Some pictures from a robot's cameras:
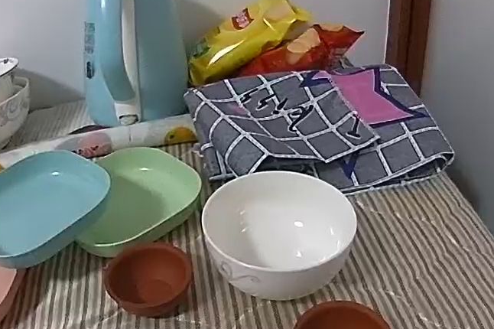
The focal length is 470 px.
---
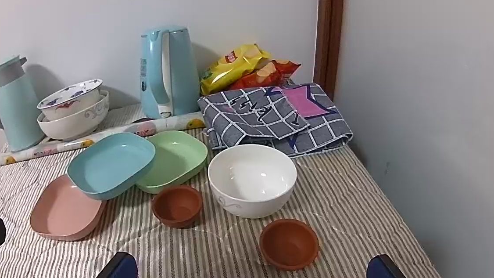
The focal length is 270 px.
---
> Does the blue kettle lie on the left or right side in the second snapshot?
left
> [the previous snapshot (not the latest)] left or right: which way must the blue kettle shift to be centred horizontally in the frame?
right
